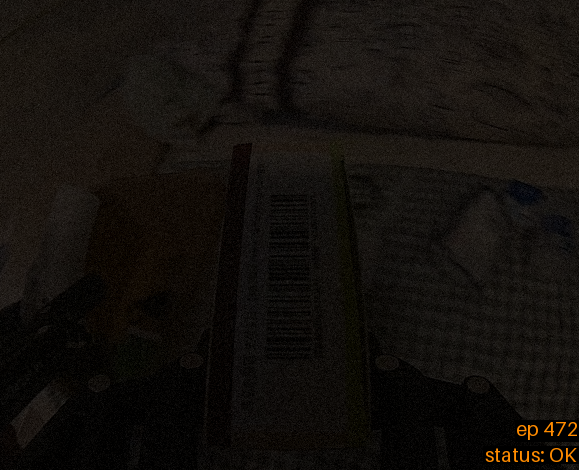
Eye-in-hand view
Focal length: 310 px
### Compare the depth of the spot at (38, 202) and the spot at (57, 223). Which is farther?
The spot at (38, 202)

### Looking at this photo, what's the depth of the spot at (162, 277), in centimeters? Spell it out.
Forty-four centimetres

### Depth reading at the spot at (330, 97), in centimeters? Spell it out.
Forty-four centimetres

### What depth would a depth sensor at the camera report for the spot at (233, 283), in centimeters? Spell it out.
Nine centimetres

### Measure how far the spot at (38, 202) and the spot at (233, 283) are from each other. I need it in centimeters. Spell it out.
Sixty-seven centimetres

